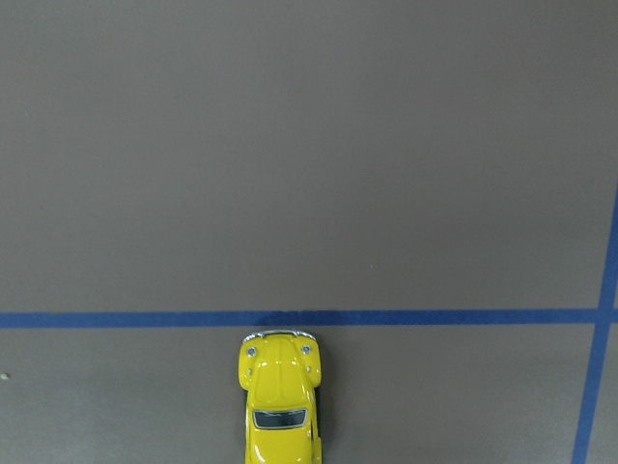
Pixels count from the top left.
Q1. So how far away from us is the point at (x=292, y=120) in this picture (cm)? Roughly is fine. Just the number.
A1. 25

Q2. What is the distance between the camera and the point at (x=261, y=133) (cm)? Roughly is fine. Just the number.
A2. 25

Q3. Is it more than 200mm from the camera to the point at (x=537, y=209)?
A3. Yes.

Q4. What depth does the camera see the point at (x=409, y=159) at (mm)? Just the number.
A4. 262

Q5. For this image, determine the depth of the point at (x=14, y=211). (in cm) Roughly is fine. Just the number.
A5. 25

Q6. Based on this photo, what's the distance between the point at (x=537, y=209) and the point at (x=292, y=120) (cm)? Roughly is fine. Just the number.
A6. 16

